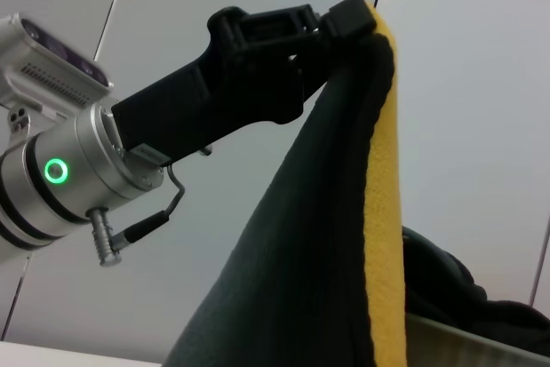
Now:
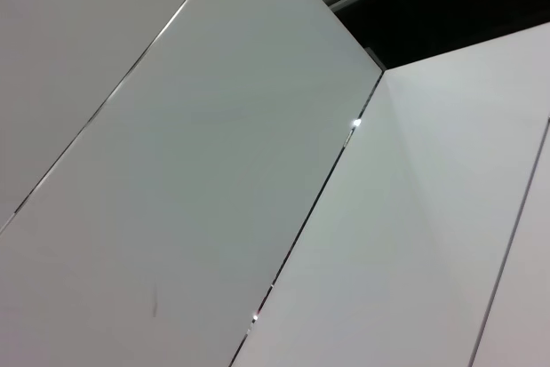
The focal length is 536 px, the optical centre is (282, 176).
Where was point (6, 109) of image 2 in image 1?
out of view
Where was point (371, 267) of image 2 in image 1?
[457, 3]
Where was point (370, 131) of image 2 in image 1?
out of view
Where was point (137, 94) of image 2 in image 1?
out of view
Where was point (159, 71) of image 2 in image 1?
out of view
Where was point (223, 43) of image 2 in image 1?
out of view
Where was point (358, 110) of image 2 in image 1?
out of view
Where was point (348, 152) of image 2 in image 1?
out of view
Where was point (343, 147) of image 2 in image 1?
out of view
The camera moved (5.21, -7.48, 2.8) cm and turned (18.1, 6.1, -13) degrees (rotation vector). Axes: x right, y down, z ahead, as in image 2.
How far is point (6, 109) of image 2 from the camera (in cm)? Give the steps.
In image 1: out of view, so can't triangulate
Estimated depth ≈ 67.4 cm
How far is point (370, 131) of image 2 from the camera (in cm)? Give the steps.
In image 1: out of view, so can't triangulate
Estimated depth ≈ 99.0 cm
